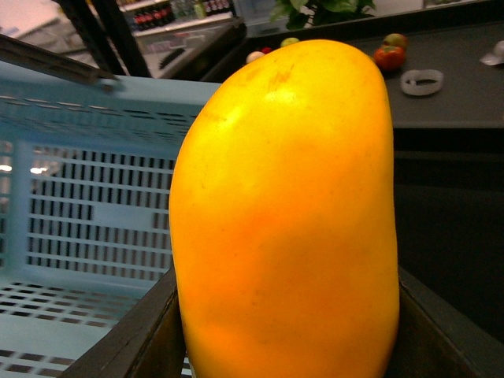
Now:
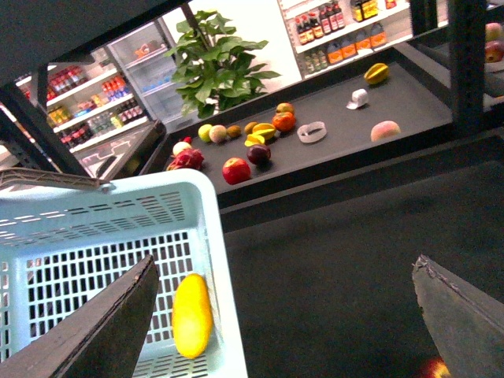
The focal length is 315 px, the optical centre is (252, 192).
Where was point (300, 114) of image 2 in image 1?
[413, 54]
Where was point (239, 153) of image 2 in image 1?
hidden
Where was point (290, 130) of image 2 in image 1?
[394, 72]
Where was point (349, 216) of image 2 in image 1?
[435, 211]
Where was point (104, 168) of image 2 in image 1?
[169, 59]
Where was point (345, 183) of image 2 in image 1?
[447, 166]
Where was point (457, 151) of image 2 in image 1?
out of view
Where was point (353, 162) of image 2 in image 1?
[467, 141]
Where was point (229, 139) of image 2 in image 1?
hidden
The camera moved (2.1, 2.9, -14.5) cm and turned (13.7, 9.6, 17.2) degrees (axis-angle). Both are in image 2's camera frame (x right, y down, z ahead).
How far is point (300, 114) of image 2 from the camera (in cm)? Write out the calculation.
Same point in image 1: (413, 54)
Lens distortion: small
Without the rotation = (413, 54) rotated by (-13.7, -9.6, -17.2) degrees = (312, 113)
Disparity in x = 312 - 300 = 12 px
Pixels from centre = 312 - 252 = 60 px
Depth = (focal length * move right - pixels from centre * move ahead) / disparity = (315 * 2.1 - 60 * (-14.5)) / 12 = (661.5 - (-870)) / 12 = 1531.5 / 12 = 127.6 cm
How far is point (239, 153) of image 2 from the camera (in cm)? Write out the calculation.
Same point in image 1: hidden, so can't triangulate
Estimated depth ≈ 125.3 cm
